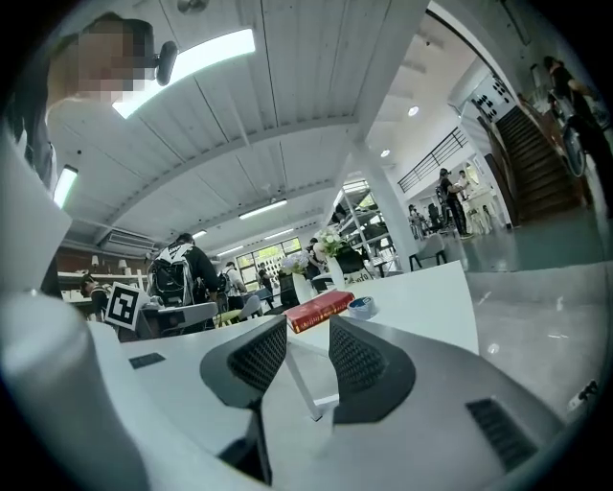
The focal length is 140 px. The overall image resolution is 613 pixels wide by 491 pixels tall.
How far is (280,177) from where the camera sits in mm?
2876

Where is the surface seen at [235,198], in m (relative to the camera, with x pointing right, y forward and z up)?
(-1.638, 2.981, 1.013)

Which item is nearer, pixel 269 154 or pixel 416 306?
pixel 416 306

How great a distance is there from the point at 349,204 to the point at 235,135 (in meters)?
1.904

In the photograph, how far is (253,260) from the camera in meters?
4.665

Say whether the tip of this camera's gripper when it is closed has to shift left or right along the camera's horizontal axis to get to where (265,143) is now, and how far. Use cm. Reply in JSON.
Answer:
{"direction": "left", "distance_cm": 57.2}

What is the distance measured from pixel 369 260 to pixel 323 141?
84.70 inches

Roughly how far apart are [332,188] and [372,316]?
3782 millimetres

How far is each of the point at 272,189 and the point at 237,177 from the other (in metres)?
0.940

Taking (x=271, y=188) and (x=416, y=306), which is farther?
(x=271, y=188)

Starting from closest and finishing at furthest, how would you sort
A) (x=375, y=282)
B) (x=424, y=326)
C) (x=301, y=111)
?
(x=424, y=326)
(x=375, y=282)
(x=301, y=111)

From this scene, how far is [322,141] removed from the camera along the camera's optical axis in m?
2.231

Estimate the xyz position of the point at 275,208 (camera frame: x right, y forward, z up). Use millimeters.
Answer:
(-941, 4053, 1023)

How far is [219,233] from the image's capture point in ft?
13.694

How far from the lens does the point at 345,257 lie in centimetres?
216.6

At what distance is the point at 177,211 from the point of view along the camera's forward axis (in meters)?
2.446

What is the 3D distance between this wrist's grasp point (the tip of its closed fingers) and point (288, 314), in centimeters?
50.8

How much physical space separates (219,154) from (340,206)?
201.0 centimetres

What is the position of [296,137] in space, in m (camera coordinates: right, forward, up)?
(-0.183, 1.991, 1.686)

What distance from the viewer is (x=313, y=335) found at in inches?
15.94

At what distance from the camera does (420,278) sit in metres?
0.516

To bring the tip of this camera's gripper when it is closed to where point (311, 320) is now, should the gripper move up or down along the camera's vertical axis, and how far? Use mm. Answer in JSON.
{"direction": "down", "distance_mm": 217}

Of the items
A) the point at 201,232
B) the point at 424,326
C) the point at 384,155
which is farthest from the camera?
the point at 384,155

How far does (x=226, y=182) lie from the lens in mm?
2380

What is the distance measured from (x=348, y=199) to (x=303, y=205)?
2.425 m

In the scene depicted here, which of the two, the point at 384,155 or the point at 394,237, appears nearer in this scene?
the point at 394,237

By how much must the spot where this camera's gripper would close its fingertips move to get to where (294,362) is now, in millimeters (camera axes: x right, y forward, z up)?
(-65, 543, -579)
